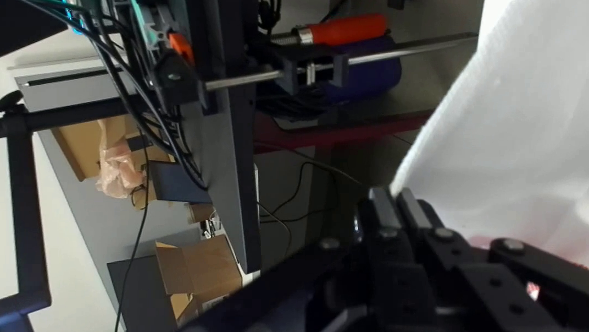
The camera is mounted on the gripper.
(1) How far off is point (520, 158) from whoever took this picture? Measure in m. Digits only.
Solution: 0.175
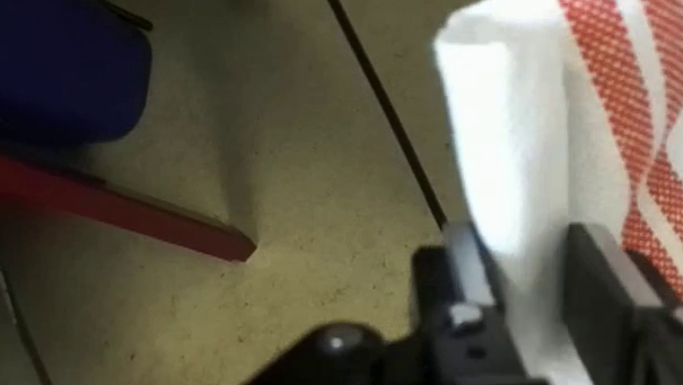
(2) How far off is point (589, 327) from whoever took this picture? Measure in m. Digits only.
Solution: 0.153
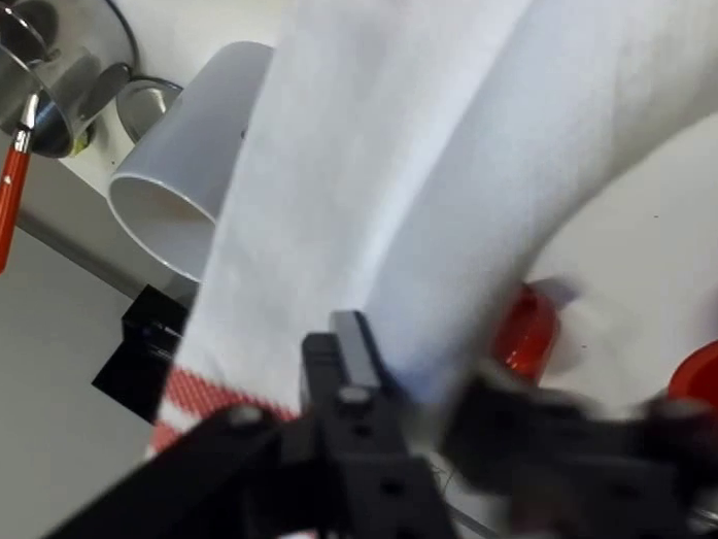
(3) How far off is the steel pot at (82, 21) from whoever took this picture? Measure in m. Digits only.
Solution: 0.399
